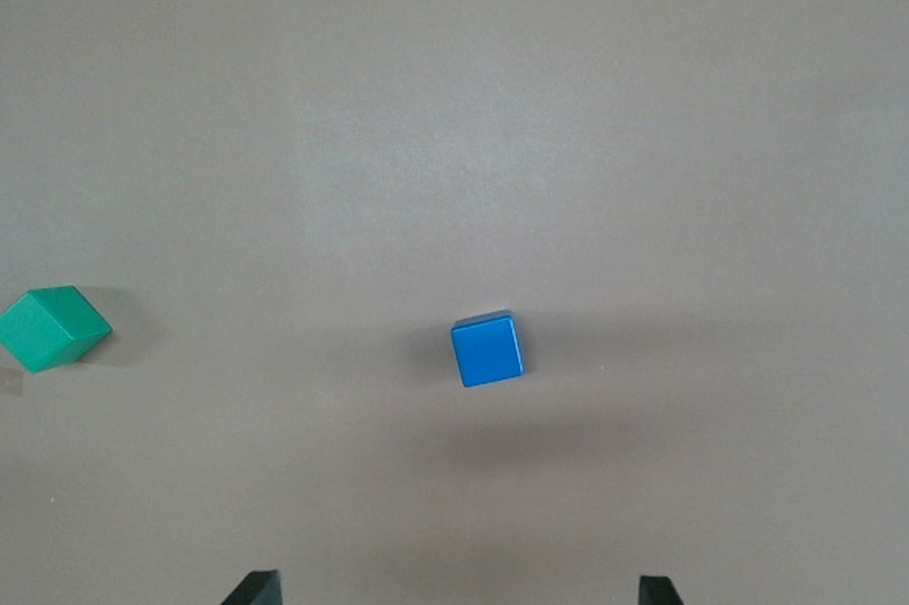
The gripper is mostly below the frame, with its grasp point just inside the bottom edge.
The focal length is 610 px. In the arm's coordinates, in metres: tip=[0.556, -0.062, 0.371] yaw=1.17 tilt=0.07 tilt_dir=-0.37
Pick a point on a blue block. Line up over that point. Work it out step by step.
Blue block: pixel (486, 342)
Spot straight below the gripper: (486, 368)
Offset right in the picture ~ 0.001 m
Offset up in the picture ~ 0.021 m
Picture right, in the arm's axes = (cos(yaw), sin(yaw)) = (cos(1.17), sin(1.17)) = (0.390, 0.921)
Picture up, in the arm's axes = (-sin(yaw), cos(yaw)) = (-0.921, 0.390)
Move = offset right * picture right + offset up * picture up = 0.001 * (0.390, 0.921) + 0.021 * (-0.921, 0.390) = (-0.019, 0.009) m
Target = tip + move = (0.556, -0.062) + (-0.019, 0.009) = (0.537, -0.053) m
Distance to move = sqrt((-0.019)**2 + 0.009**2) = 0.021 m
Lined up before moving (within 0.02 m)? 0.021 >= 0.02, so no
